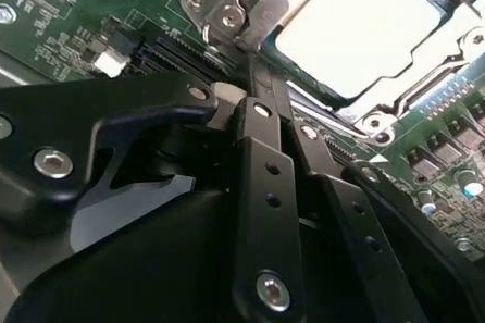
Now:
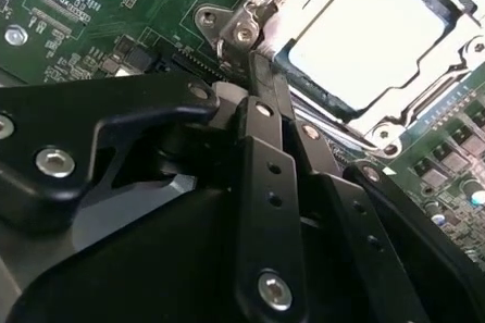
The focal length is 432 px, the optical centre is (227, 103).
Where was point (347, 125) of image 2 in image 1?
[337, 113]
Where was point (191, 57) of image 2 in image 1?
[179, 39]
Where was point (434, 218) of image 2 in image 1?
[425, 206]
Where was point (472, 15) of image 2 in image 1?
[472, 5]
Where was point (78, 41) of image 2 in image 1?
[66, 21]
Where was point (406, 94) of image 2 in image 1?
[398, 83]
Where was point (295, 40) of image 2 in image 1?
[282, 27]
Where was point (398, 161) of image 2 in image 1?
[390, 149]
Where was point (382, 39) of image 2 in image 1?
[373, 28]
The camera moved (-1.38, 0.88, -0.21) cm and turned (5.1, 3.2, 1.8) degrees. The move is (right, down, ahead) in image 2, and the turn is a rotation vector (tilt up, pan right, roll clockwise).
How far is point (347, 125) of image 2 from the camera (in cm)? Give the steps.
Same point in image 1: (337, 113)
Lens distortion: small
Corrected for the turn = (337, 113) rotated by (-5.1, -3.2, -1.8) degrees = (313, 148)
Parallax in x = 313 - 347 = -34 px
Pixels from centre = 313 - 227 = 86 px
Depth = (focal length × move right - pixels from centre × move ahead) / parallax = (432 × (-1.38) - 86 × (-0.21)) / (-34) = (-596.16 - (-18.06)) / (-34) = -578.1 / (-34) = 17.0 cm
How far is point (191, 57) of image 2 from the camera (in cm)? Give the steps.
Same point in image 1: (179, 39)
Lens distortion: small
Corrected for the turn = (179, 39) rotated by (-5.1, -3.2, -1.8) degrees = (154, 79)
Parallax in x = 154 - 191 = -37 px
Pixels from centre = 154 - 227 = -73 px
Depth = (focal length × move right - pixels from centre × move ahead) / parallax = (432 × (-1.38) - (-73) × (-0.21)) / (-37) = (-596.16 - 15.33) / (-37) = -611.49 / (-37) = 16.5 cm
